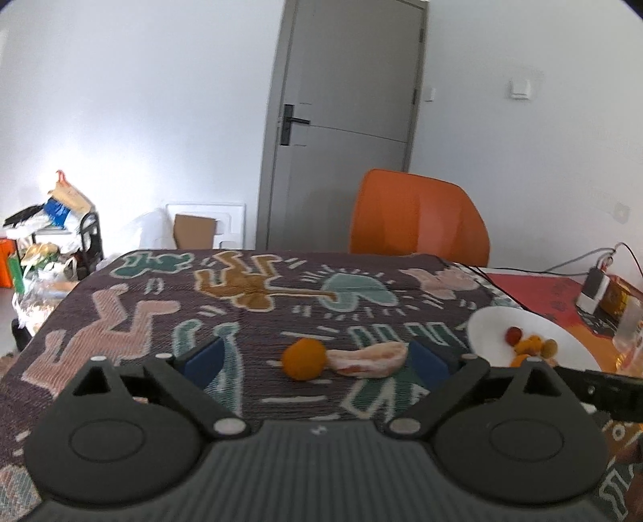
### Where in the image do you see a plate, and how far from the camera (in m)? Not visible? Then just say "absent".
(x=490, y=333), 0.322 m

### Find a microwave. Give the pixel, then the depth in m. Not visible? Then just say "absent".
absent

